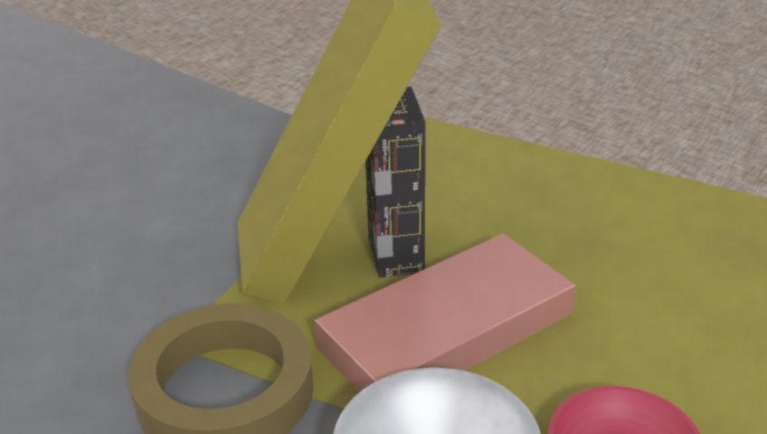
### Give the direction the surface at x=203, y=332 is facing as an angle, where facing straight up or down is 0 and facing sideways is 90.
90°.

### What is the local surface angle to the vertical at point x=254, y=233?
29°.

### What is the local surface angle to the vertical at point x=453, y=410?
45°.

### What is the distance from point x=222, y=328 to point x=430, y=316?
13 cm.

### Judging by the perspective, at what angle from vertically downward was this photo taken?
55°.

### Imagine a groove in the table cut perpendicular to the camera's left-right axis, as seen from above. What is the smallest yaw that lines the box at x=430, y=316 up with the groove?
56°.

